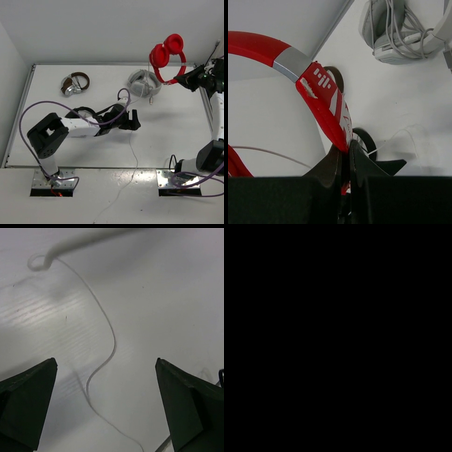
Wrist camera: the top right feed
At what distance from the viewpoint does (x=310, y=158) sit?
1073 mm

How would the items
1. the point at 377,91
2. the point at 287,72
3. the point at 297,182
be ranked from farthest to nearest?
the point at 377,91
the point at 287,72
the point at 297,182

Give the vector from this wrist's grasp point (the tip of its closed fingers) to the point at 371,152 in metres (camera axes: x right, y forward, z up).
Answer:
(0.099, 0.451, -0.110)

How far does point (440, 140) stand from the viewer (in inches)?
15.73

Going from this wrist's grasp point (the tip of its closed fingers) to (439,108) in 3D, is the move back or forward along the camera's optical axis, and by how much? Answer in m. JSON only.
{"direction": "forward", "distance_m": 0.239}

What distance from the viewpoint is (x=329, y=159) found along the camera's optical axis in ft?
0.31

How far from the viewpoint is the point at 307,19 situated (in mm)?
668

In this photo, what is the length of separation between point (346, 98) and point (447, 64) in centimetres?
40.5

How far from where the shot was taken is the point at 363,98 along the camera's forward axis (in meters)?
0.61

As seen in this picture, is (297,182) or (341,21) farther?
(341,21)

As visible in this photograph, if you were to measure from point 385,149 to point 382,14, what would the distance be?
378 millimetres

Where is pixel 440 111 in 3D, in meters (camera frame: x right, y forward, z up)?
(0.218, 0.386, 0.001)

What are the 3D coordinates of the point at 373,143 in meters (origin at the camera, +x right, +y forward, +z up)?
(0.114, 0.609, -0.106)

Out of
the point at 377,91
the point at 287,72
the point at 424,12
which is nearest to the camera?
the point at 287,72

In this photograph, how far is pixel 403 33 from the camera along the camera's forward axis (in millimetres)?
337

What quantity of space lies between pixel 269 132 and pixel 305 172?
29.7cm

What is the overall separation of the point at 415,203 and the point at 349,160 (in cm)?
6.6

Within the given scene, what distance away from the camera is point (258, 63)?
893 millimetres

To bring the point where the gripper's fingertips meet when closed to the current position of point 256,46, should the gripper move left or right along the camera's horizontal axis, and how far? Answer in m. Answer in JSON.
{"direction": "left", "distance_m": 0.047}

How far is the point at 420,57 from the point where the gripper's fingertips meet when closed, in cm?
27.4

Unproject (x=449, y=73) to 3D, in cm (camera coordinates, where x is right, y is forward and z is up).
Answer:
(21.8, 35.2, 7.7)

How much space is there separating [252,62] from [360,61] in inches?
21.82

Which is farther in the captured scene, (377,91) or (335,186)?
(377,91)

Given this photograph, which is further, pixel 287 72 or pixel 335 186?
pixel 287 72

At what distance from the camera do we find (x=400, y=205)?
30 mm

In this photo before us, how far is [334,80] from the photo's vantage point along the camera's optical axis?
0.72 metres

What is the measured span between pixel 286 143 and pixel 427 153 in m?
0.79
